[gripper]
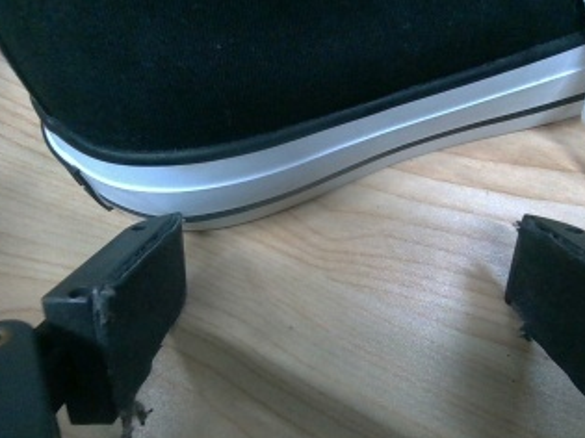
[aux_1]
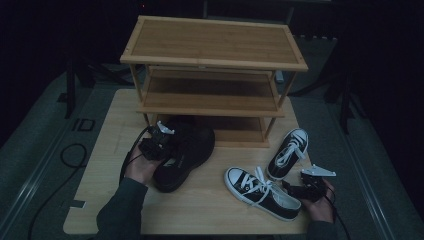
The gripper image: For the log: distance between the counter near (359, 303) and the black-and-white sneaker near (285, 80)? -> 5.6 centimeters
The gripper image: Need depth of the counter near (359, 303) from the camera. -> 10.1 centimeters
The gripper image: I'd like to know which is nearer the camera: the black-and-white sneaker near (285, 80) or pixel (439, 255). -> The black-and-white sneaker near (285, 80)
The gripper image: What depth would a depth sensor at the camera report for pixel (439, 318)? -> 9.9 centimeters
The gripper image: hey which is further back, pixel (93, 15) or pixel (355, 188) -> Pixel (355, 188)
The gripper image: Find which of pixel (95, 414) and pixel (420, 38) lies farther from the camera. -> Pixel (420, 38)
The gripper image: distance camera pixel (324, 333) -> 9.8 centimeters
